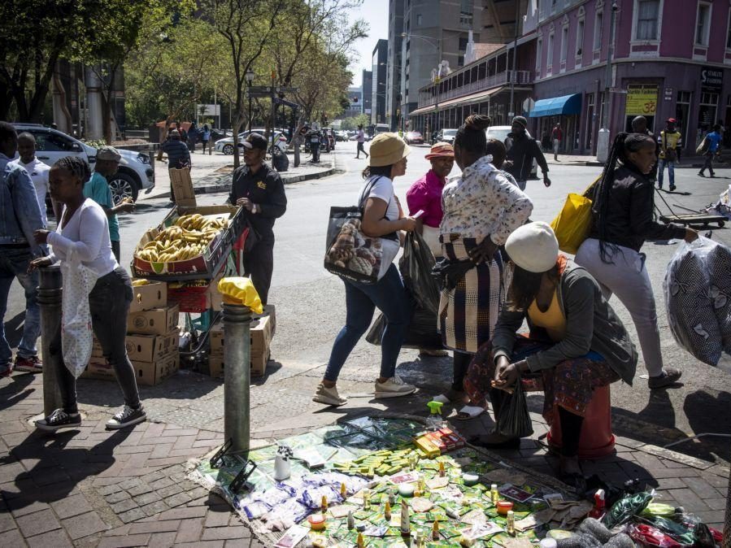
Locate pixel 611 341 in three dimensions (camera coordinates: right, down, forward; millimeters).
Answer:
(1338, 366, 3648)

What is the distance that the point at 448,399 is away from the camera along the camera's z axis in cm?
466

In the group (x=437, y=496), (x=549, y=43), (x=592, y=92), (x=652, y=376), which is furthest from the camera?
(x=549, y=43)

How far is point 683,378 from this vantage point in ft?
17.1

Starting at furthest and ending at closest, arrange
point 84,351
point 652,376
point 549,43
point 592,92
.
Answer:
point 549,43 → point 592,92 → point 652,376 → point 84,351

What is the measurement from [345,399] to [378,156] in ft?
5.63

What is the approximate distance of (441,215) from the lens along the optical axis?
505cm

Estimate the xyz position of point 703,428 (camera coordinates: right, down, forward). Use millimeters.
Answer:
(2218, 1010, 4391)

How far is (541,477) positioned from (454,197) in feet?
5.93

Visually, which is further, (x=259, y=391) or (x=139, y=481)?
(x=259, y=391)

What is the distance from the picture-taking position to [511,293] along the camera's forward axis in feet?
12.2

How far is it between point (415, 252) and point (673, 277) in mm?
1861

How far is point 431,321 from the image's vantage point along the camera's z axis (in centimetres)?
512

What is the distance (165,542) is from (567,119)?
41925 millimetres

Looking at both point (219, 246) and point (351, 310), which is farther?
point (219, 246)

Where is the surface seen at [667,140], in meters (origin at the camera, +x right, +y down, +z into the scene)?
(7.47, -3.31, 16.58)

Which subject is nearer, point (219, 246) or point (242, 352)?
point (242, 352)

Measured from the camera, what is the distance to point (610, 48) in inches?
1192

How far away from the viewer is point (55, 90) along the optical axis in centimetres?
2223

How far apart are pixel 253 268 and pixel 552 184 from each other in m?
14.3

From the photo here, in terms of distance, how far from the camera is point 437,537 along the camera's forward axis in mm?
3080

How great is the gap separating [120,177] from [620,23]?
2847 centimetres

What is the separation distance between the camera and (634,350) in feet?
12.5
